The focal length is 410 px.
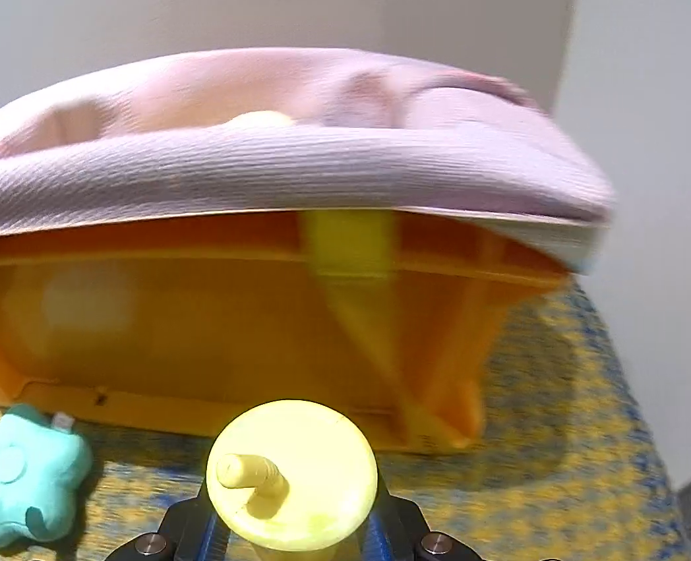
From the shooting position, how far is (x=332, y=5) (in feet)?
1.023

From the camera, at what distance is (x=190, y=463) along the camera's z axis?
15.9 centimetres

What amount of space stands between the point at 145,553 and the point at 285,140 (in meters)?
0.099

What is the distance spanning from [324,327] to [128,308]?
2.98 inches

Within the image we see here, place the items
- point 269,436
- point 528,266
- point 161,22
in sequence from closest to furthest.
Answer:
point 269,436 < point 528,266 < point 161,22

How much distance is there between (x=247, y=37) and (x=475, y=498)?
1.292 feet

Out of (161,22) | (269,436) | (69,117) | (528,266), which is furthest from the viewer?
(161,22)

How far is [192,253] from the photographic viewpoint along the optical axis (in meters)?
0.115

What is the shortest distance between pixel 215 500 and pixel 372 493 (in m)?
0.036

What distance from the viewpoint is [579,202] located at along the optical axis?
0.336 ft

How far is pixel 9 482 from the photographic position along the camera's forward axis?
4.43 inches

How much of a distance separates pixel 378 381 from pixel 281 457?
96 mm

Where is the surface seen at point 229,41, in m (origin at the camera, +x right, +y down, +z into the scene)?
(-0.098, -0.230, 0.325)

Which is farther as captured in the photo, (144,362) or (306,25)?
(306,25)

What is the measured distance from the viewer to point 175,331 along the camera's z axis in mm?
149

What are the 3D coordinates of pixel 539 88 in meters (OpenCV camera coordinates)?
(0.207, -0.209, 0.363)

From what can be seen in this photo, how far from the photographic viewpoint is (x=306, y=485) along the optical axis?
0.262 feet

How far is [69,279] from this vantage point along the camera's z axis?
123mm

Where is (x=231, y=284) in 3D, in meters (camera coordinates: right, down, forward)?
(-0.039, 0.001, 0.135)

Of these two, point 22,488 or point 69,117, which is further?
point 69,117

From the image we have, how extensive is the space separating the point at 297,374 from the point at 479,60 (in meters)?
0.351

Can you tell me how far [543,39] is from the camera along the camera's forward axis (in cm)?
33.0

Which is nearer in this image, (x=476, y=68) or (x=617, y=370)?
(x=617, y=370)
